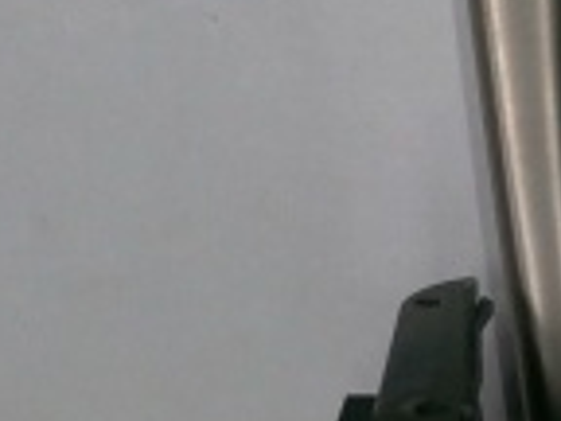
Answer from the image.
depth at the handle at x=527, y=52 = 9.1 cm
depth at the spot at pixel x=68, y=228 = 12.7 cm
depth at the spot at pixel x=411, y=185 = 11.4 cm
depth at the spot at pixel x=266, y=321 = 11.9 cm
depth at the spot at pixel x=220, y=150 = 12.3 cm
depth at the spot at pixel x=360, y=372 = 11.0 cm
